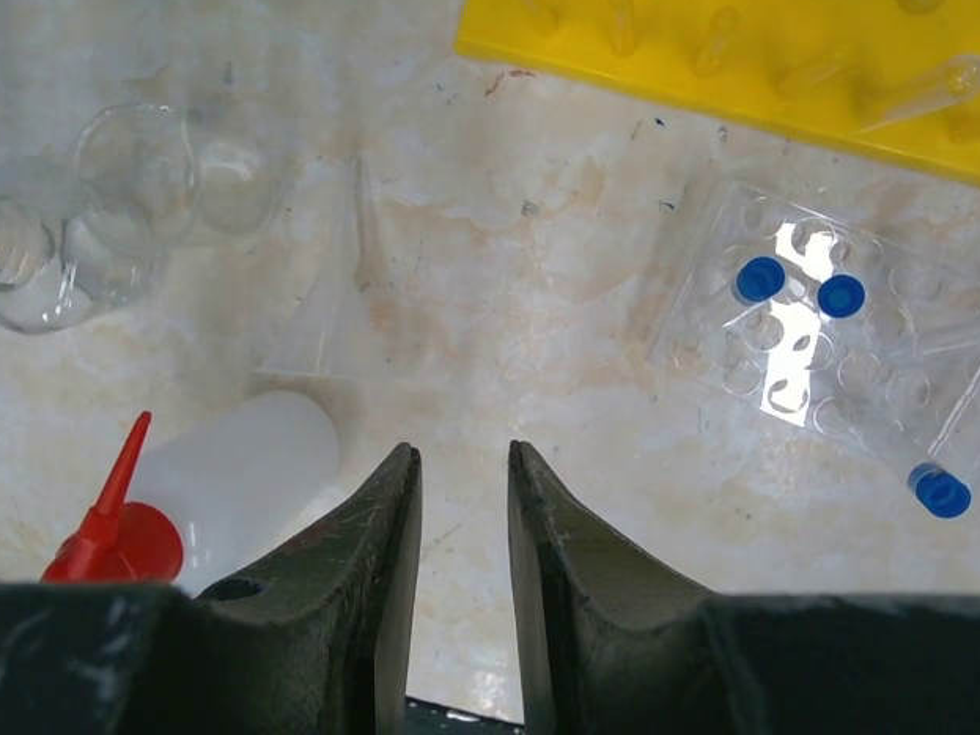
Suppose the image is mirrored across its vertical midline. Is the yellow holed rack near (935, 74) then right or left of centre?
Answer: left
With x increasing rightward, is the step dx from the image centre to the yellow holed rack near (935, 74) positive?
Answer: yes
